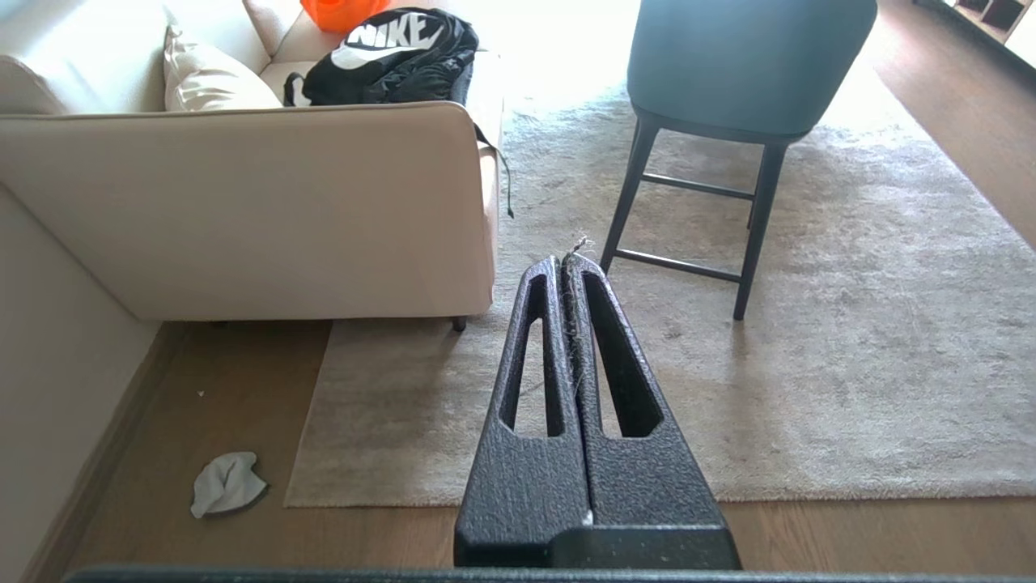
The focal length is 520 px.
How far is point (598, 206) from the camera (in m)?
1.643
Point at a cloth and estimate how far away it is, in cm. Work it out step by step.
Pixel: (227, 482)
Opposite edges: (217, 456), (232, 511)
Span in the image = √((232 − 217)² + (511 − 456)²) = 57 px
Physical span ≈ 11.9 cm
Depth = focal length × physical span / span in the image = 520 × 11.9 / 57 = 108.6 cm
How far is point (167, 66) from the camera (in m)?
1.060
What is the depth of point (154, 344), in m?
1.281
